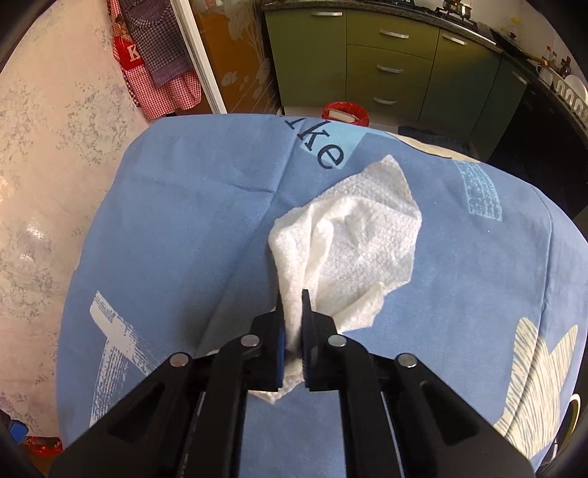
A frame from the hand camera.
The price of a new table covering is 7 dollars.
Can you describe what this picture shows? A black gripper is holding a crumpled white tissue or paper towel over a table with a blue patterned covering, with green kitchen cabinets in the background.
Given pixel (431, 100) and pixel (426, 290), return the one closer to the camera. Pixel (426, 290), by the look of it.
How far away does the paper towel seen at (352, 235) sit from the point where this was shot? It's roughly 13.7 cm from the lens.
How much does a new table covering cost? 7 dollars
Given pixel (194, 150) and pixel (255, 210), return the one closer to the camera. It's pixel (255, 210).
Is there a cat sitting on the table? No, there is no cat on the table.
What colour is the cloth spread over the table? Blue
